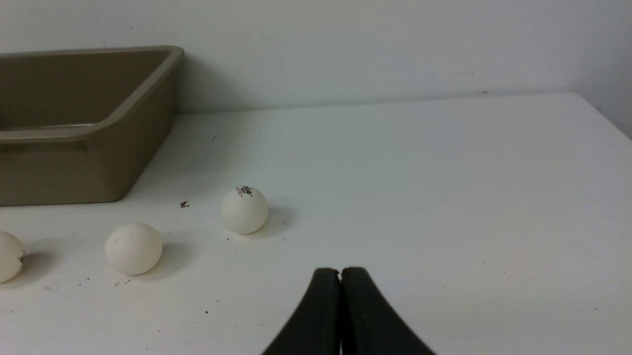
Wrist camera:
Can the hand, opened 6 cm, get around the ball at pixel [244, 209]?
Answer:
Yes.
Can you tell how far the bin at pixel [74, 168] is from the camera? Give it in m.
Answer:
0.392 m.
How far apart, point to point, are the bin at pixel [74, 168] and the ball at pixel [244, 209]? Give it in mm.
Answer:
162 mm.
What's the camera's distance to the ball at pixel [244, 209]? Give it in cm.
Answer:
35.6 cm.
